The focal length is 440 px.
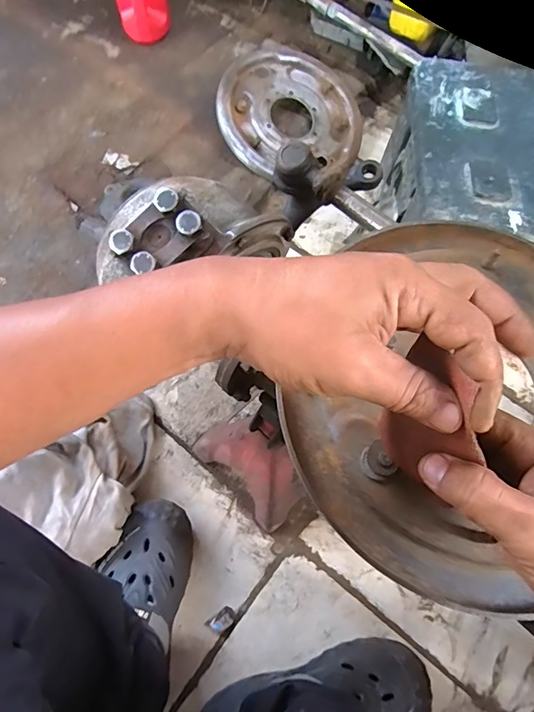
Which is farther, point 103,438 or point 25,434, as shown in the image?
point 103,438

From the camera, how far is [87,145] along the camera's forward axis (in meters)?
0.861

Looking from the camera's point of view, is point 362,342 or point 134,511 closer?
point 362,342

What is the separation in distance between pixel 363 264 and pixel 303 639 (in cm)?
56.6

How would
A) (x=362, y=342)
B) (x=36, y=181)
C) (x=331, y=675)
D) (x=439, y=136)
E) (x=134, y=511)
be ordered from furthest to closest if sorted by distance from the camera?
(x=36, y=181), (x=439, y=136), (x=134, y=511), (x=331, y=675), (x=362, y=342)

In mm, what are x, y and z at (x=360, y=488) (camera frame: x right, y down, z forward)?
(64, 91, 304)

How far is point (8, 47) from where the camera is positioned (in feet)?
3.032

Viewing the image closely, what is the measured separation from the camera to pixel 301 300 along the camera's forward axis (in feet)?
0.598

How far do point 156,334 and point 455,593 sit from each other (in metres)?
0.266

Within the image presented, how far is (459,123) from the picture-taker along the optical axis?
26.16 inches

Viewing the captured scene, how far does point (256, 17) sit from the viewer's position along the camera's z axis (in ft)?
3.306

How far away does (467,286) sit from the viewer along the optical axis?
0.695 feet

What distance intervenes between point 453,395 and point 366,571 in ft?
1.658

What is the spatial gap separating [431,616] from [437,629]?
1.6cm

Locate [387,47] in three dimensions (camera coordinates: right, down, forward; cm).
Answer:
(23.7, -60.8, 87.4)

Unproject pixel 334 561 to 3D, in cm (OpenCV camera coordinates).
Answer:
(9.4, 28.7, 61.8)

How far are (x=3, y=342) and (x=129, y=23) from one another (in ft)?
3.397

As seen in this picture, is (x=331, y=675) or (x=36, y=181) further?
(x=36, y=181)

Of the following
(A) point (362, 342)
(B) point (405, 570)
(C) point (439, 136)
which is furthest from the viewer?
(C) point (439, 136)

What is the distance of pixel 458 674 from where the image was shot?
57.4 cm

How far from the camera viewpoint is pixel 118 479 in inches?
22.52

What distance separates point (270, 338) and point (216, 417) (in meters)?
0.522

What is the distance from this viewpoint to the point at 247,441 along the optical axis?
0.559 metres
